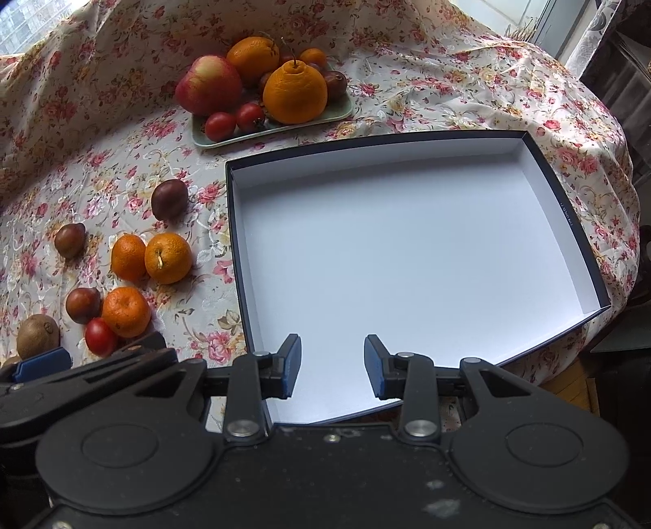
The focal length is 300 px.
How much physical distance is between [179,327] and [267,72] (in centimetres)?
29.4

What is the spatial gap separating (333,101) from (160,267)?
257mm

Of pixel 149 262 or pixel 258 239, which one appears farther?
pixel 258 239

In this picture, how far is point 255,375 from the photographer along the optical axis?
79mm

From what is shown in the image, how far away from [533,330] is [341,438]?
0.254 meters

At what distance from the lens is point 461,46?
0.378 meters

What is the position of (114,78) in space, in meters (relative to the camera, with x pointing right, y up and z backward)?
(-0.282, 0.242, -0.254)

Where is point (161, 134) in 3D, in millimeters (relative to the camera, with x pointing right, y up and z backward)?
(-209, 161, -299)

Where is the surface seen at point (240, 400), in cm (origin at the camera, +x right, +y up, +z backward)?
(-2.3, -3.2, -6.6)

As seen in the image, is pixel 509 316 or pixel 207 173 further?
pixel 207 173

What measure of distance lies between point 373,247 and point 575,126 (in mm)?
343

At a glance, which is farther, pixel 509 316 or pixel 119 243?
pixel 509 316

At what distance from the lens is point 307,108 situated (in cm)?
27.3

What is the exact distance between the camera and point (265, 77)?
29.6 centimetres

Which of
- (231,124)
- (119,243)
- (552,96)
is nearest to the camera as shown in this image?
(119,243)

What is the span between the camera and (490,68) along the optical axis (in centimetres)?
36.1

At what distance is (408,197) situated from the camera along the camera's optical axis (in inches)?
10.62

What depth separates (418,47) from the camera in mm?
369

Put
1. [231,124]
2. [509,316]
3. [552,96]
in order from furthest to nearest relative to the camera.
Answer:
1. [552,96]
2. [231,124]
3. [509,316]

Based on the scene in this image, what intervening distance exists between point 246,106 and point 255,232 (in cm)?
14.3

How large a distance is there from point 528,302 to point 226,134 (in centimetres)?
34.0

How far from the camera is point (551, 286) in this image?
24.6 cm

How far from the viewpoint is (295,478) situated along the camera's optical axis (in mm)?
43
